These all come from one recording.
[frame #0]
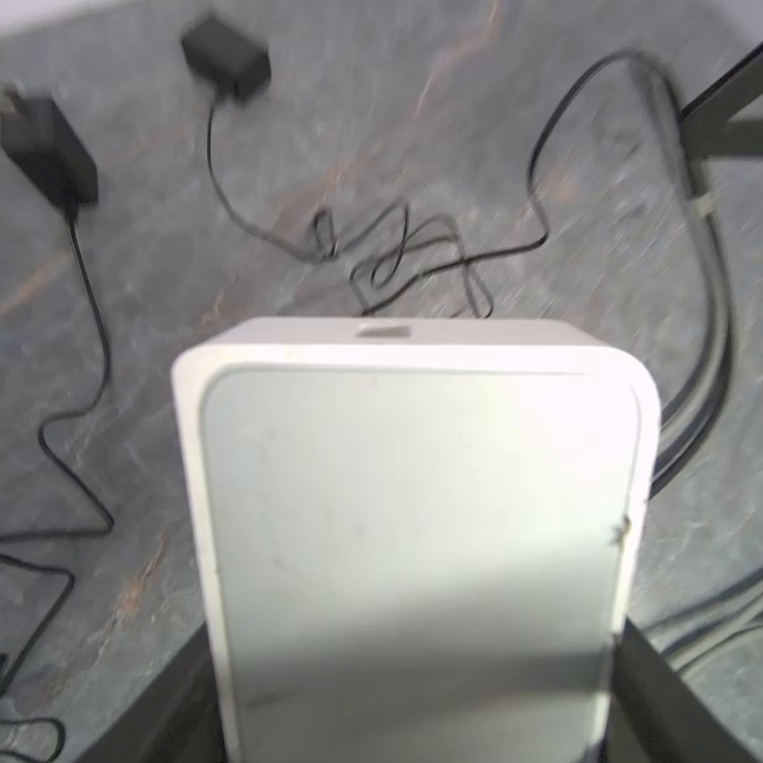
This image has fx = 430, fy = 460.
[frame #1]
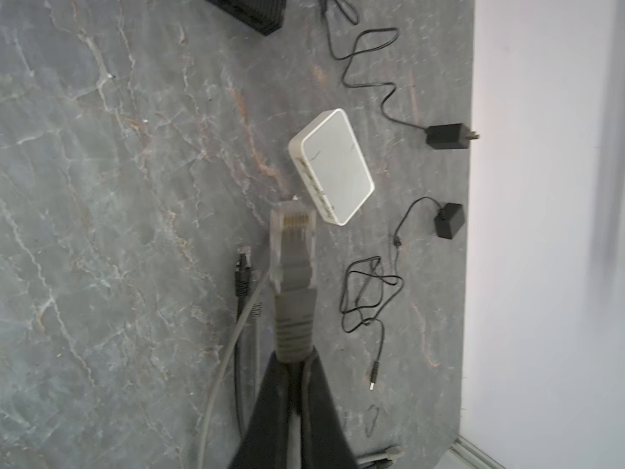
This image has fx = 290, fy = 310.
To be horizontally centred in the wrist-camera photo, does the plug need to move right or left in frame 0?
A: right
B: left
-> A
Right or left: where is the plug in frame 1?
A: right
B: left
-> A
